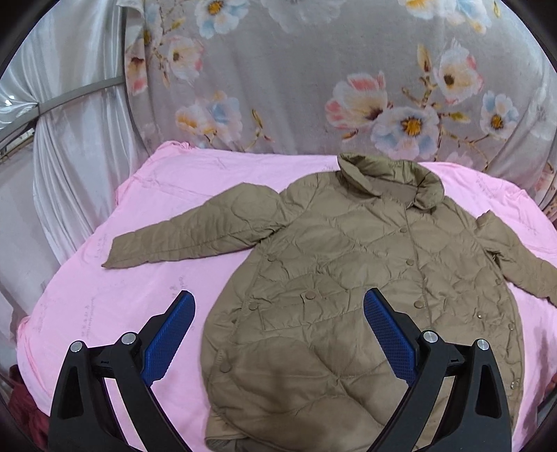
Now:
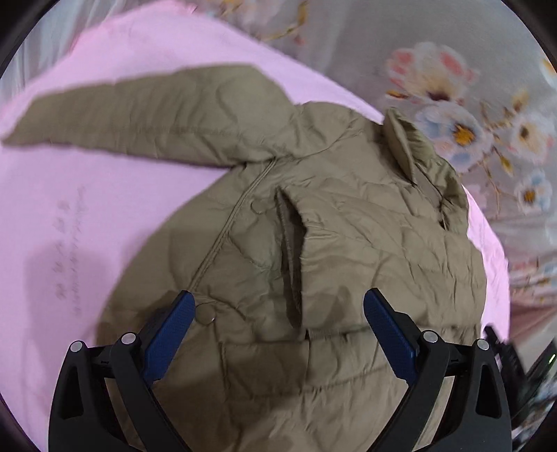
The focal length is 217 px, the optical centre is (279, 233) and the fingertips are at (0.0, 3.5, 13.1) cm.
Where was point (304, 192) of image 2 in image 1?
[290, 242]
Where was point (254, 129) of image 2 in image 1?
[258, 221]
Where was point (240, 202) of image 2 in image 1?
[261, 259]
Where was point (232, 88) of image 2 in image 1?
[238, 203]
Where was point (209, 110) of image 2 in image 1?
[232, 221]
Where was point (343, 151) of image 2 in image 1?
[315, 206]
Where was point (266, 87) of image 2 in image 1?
[257, 192]
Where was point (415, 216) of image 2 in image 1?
[380, 218]
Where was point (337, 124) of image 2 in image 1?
[309, 190]
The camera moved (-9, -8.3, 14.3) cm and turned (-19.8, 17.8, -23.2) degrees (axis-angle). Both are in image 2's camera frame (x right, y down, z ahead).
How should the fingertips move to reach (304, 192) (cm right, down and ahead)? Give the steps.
Same point in image 1: (290, 242)
Lens distortion: small
Without the rotation = (290, 242) rotated by (19.8, -17.8, 23.2) degrees = (233, 155)
Disparity in x = 233 - 304 = -71 px
Pixels from centre = 233 - 279 = -46 px
Depth = (focal length * move right - pixels from centre * move ahead) / disparity = (217 * (-9) - (-46) * 14.3) / (-71) = (-1953 - (-657.8)) / (-71) = -1295.2 / (-71) = 18.2 cm
Right of the camera = (x - centre x) * depth / focal length = (304 - 279) * 18.2 / 217 = 2.1 cm
Down from the camera = (y - centre y) * depth / focal length = (192 - 233) * 18.2 / 217 = -3.4 cm
Offset = (right, down, depth) - fingertips = (2.1, -3.4, 18.2) - (0.0, 3.5, 13.1) = (2.1, -6.9, 5.1) cm
Between the fingers? no
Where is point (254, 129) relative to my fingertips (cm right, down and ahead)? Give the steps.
Same point in image 1: (258, 221)
Lens distortion: small
Without the rotation = (258, 221) rotated by (19.8, -17.8, 23.2) degrees = (206, 114)
Disparity in x = 206 - 254 = -48 px
Pixels from centre = 206 - 279 = -73 px
Depth = (focal length * move right - pixels from centre * move ahead) / disparity = (217 * (-9) - (-73) * 14.3) / (-48) = (-1953 - (-1043.9)) / (-48) = -909.1 / (-48) = 18.9 cm
Right of the camera ~ -2.4 cm
Down from the camera ~ -9.9 cm
Offset = (right, down, depth) - fingertips = (-2.4, -9.9, 18.9) - (0.0, 3.5, 13.1) = (-2.4, -13.4, 5.8) cm
Between the fingers? no
